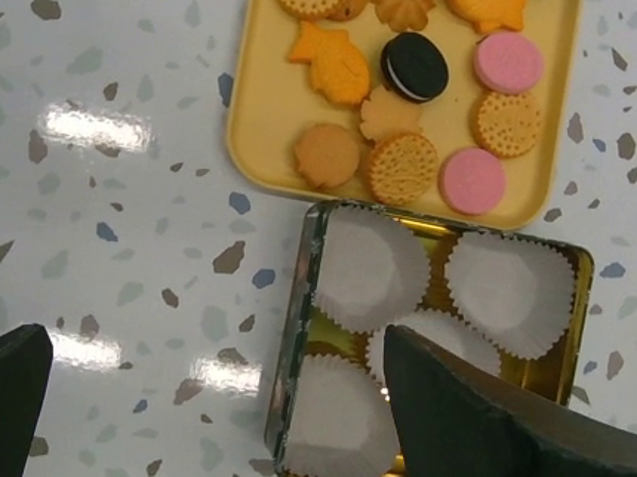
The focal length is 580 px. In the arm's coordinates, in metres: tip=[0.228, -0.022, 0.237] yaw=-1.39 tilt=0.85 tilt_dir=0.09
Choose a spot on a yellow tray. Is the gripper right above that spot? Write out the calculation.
Yellow tray: at (274, 107)
Spot straight below the gripper: (193, 279)
Offset right in the image ≈ 0.052 m
Offset up in the image ≈ 0.111 m
Image right, in the arm's axes = (cos(yaw), sin(yaw)) = (cos(-1.39), sin(-1.39)) = (0.180, -0.984)
Image up, in the arm's axes = (-sin(yaw), cos(yaw)) = (0.984, 0.180)
Move = offset right · image right + offset up · image up = 0.052 · (0.180, -0.984) + 0.111 · (0.984, 0.180) = (0.119, -0.031) m
Target = tip + move = (0.228, -0.022) + (0.119, -0.031) = (0.347, -0.053) m
Length of the move = √(0.119² + (-0.031)²) = 0.123 m
Lined up (within 0.02 m)? 0.123 ≥ 0.02, so no
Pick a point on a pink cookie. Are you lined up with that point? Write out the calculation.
Pink cookie: at (508, 62)
Spot straight below the gripper: (193, 279)
Offset right in the image ≈ 0.205 m
Offset up in the image ≈ 0.142 m
Image right, in the arm's axes = (cos(yaw), sin(yaw)) = (cos(-1.39), sin(-1.39)) = (0.180, -0.984)
Image up, in the arm's axes = (-sin(yaw), cos(yaw)) = (0.984, 0.180)
Move = offset right · image right + offset up · image up = 0.205 · (0.180, -0.984) + 0.142 · (0.984, 0.180) = (0.177, -0.176) m
Target = tip + move = (0.228, -0.022) + (0.177, -0.176) = (0.405, -0.198) m
Length of the move = √(0.177² + (-0.176)²) = 0.250 m
Lined up (within 0.02 m)? 0.250 ≥ 0.02, so no
